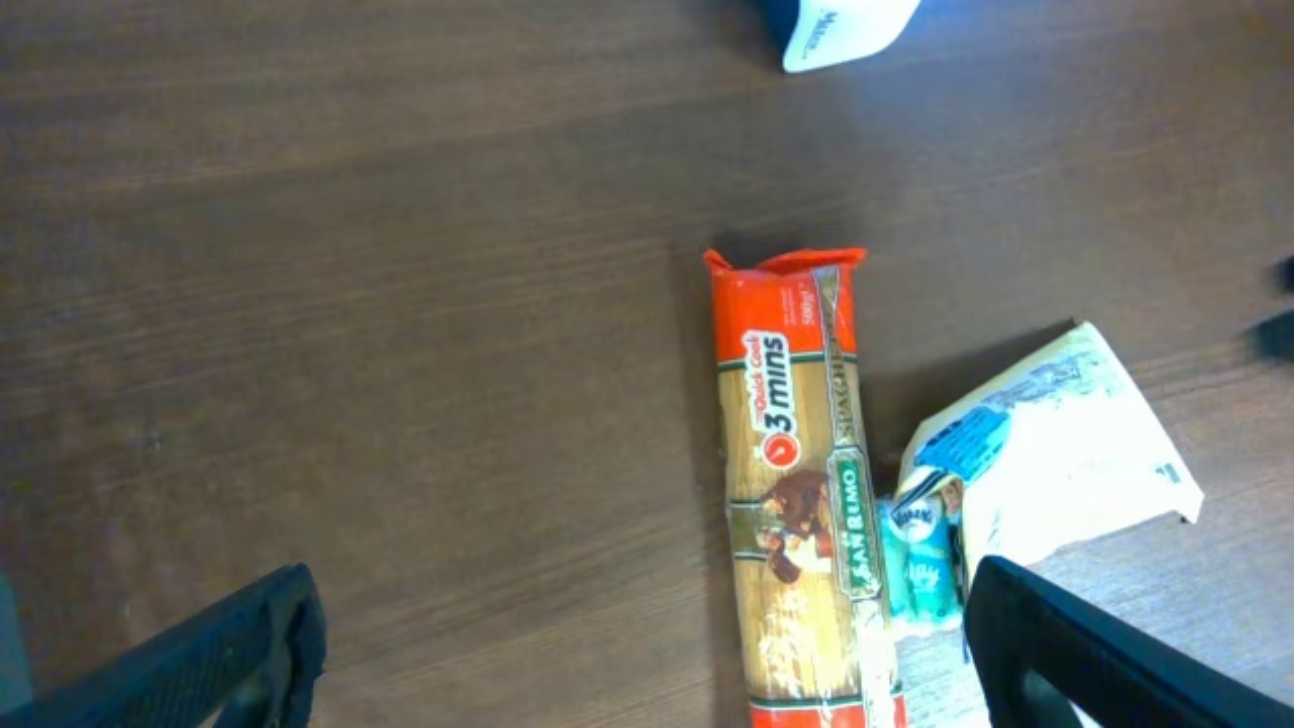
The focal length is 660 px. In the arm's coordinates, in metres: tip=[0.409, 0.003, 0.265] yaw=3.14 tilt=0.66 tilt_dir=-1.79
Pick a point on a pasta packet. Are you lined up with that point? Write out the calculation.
Pasta packet: at (823, 684)
Going straight down, the gripper lands at: (561, 515)
Gap right in the picture ≈ 0.137 m
Gap up in the picture ≈ -0.085 m
Picture right, in the arm's axes = (cos(yaw), sin(yaw)) = (cos(3.14), sin(3.14)) = (-1.000, 0.002)
Picture up, in the arm's axes = (-sin(yaw), cos(yaw)) = (-0.002, -1.000)
Move = gap right × picture right + gap up × picture up = 0.137 × (-1.000, 0.002) + (-0.085) × (-0.002, -1.000) = (-0.137, 0.085) m
Target = tip + move = (0.409, 0.003) + (-0.137, 0.085) = (0.272, 0.088) m
Length of the move = √((-0.137)² + 0.085²) = 0.161 m
Lined up (within 0.02 m)? 0.161 ≥ 0.02, so no
